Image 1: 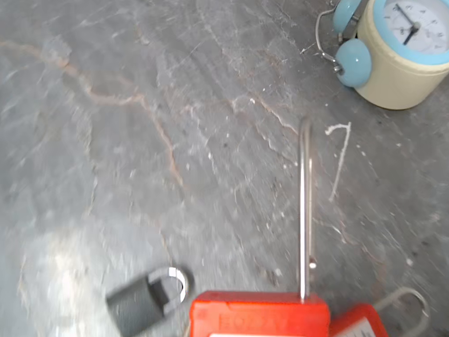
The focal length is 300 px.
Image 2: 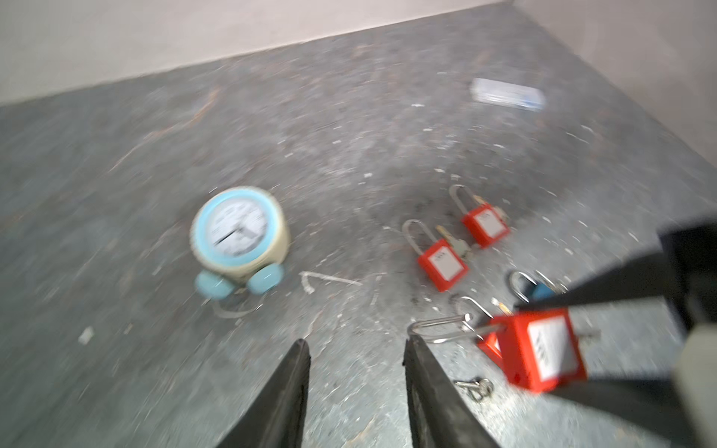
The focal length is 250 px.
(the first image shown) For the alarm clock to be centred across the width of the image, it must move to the left.
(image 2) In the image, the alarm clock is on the left.
